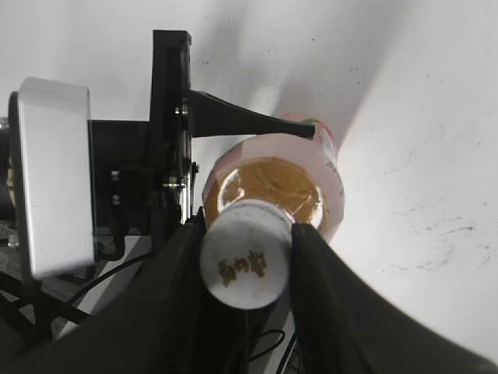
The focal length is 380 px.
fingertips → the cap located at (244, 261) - 0.3 inches
